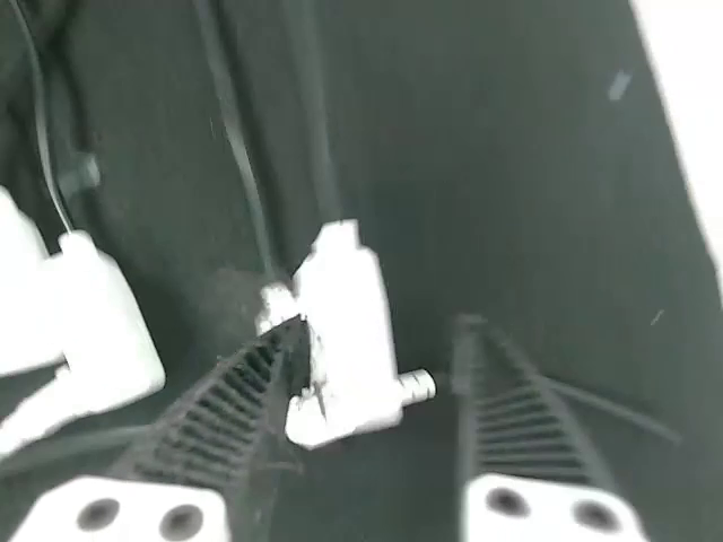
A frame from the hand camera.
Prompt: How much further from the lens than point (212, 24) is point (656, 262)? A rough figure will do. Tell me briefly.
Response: My estimate is 2 inches.

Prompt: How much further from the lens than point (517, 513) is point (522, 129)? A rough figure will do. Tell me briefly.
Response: My estimate is 6 inches.

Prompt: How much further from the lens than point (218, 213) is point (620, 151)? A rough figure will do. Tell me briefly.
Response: My estimate is 2 inches.

